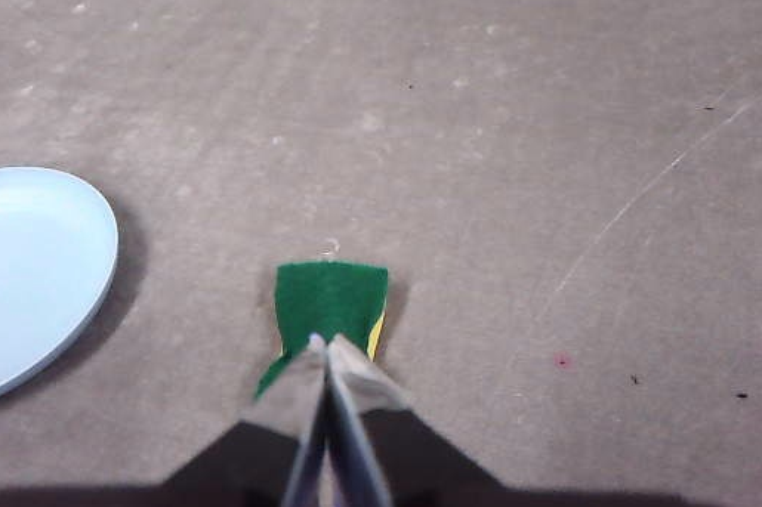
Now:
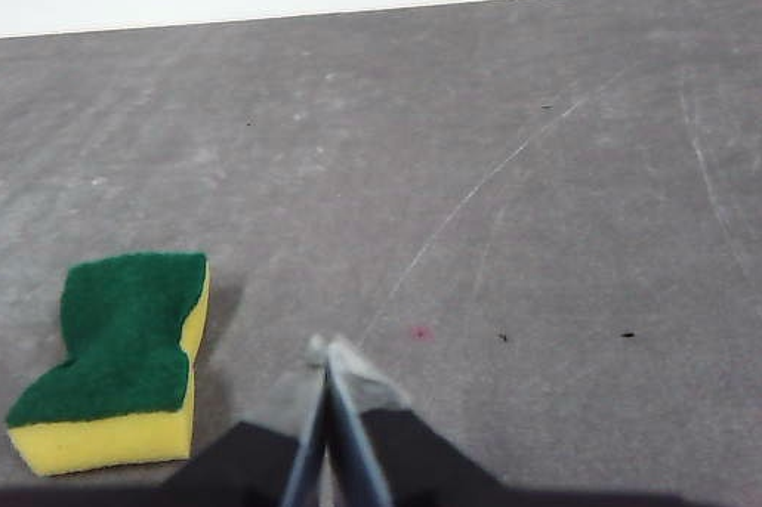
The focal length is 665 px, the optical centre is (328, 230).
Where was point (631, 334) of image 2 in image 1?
[744, 395]
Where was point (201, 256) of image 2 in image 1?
[384, 270]
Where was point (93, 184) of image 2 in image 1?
[274, 142]
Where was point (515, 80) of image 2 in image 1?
[683, 65]
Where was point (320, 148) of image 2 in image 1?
[480, 130]
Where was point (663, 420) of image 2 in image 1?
[754, 482]
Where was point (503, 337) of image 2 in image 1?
[634, 379]
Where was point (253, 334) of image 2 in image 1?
[421, 336]
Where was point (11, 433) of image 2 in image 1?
hidden
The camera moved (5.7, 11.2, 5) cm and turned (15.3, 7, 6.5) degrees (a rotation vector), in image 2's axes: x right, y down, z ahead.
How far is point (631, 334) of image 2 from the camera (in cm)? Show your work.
Match in image 1: (744, 395)
Lens distortion: small
With the camera's turn undone = (744, 395) rotated by (-15.3, -7, -6.5) degrees = (697, 534)
Parallax in y = 534 - 334 = 200 px
Pixels from centre = 534 - 230 = 304 px
Depth = (focal length * move down - pixels from centre * move ahead) / parallax = (665 * 11.2 - 304 * 5) / 200 = (7448 - 1520) / 200 = 5928 / 200 = 29.6 cm
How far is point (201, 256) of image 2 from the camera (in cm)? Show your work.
Match in image 1: (384, 270)
Lens distortion: small
With the camera's turn undone = (384, 270) rotated by (-15.3, -7, -6.5) degrees = (318, 453)
Parallax in y = 453 - 256 = 197 px
Pixels from centre = 453 - 230 = 223 px
Depth = (focal length * move down - pixels from centre * move ahead) / parallax = (665 * 11.2 - 223 * 5) / 197 = (7448 - 1115) / 197 = 6333 / 197 = 32.1 cm
